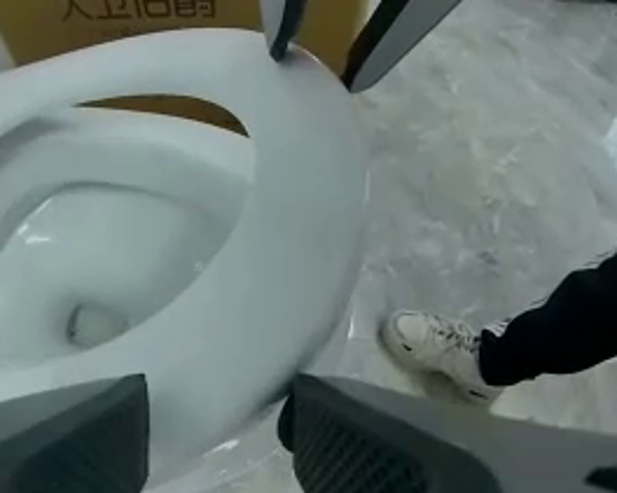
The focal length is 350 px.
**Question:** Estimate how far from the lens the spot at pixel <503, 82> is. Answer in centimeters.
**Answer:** about 115 cm

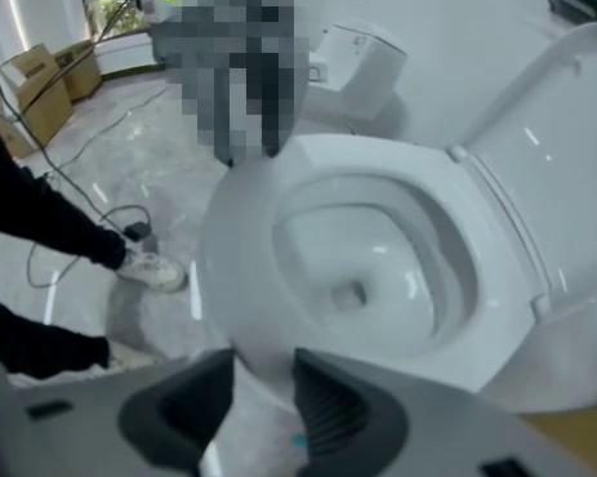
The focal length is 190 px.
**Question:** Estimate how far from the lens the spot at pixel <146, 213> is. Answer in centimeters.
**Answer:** about 60 cm

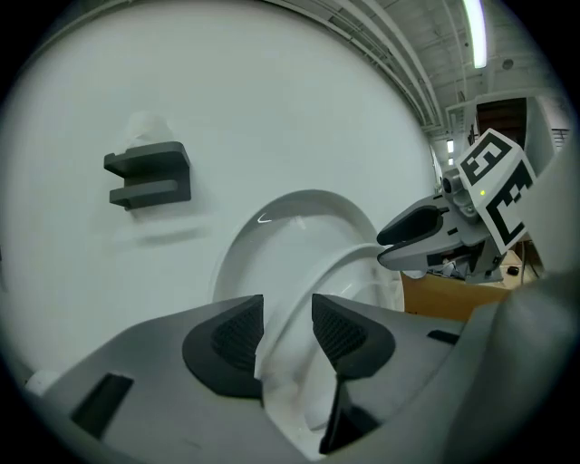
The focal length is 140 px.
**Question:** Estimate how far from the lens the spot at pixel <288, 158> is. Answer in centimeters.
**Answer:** about 38 cm

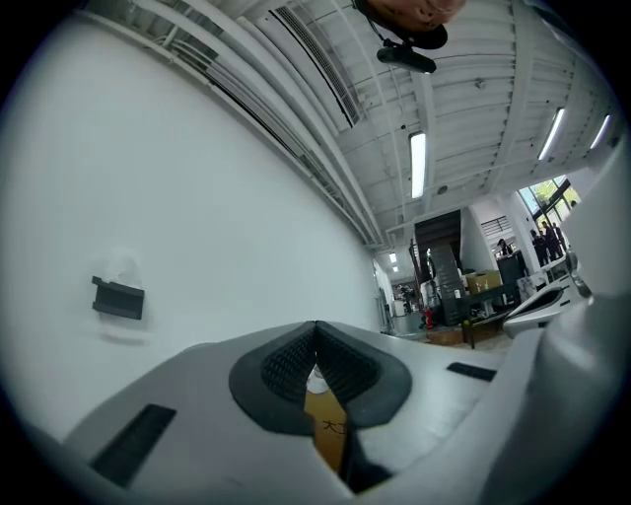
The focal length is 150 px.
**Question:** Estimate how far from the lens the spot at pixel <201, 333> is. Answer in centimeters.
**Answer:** about 45 cm

